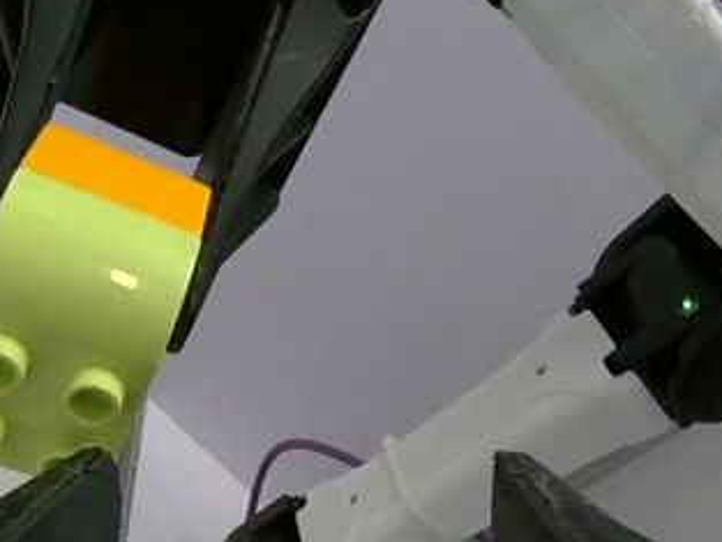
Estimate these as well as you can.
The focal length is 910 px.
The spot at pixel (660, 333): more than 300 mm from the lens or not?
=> Yes.
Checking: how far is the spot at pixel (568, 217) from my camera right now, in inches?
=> 29.1 in, roughly.
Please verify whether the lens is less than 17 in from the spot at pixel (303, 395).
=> No.
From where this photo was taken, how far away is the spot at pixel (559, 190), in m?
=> The camera is 0.728 m from the spot at pixel (559, 190).
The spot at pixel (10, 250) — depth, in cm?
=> 13.9 cm or so.
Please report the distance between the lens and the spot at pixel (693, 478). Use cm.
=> Roughly 80.6 cm from the viewpoint.
